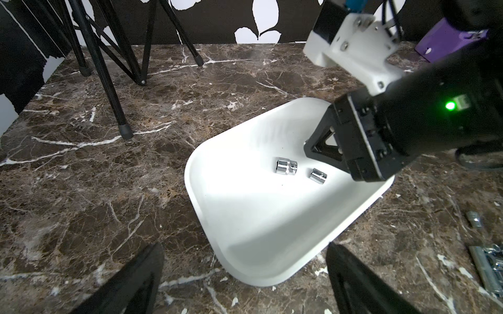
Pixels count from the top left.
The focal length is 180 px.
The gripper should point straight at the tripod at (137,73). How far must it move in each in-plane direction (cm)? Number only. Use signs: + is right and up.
-21.9, 6.0
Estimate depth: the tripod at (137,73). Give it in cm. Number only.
35.3
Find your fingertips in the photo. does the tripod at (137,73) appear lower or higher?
higher
